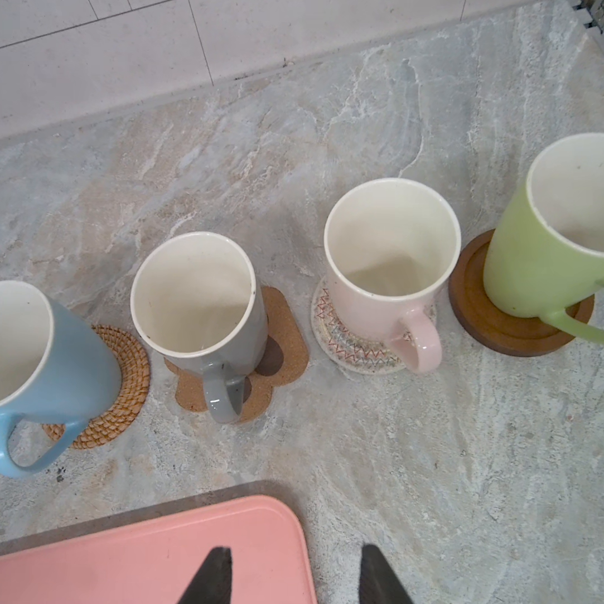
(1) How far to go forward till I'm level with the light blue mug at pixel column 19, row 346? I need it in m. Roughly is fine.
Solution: 0.19 m
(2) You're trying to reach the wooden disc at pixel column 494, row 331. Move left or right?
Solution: Right
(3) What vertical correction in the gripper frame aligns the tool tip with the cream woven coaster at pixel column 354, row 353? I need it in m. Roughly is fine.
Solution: Down 0.06 m
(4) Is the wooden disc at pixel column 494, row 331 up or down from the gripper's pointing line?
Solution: Down
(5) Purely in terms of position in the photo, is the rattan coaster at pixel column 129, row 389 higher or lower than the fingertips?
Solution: Higher
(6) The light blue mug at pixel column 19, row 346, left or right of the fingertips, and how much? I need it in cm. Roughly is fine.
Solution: Left 21 cm
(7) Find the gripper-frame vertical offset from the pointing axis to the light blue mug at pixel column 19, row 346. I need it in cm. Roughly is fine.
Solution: Down 4 cm
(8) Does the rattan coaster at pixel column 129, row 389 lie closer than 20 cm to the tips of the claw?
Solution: No
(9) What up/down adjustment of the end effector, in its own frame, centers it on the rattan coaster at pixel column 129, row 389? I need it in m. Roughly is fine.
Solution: Down 0.09 m
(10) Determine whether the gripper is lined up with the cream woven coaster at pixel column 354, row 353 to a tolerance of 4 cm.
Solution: No
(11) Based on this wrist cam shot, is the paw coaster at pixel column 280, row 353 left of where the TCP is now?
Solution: Yes
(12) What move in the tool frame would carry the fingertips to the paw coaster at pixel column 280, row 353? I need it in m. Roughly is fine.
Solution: Left 0.01 m, then down 0.06 m, then forward 0.23 m
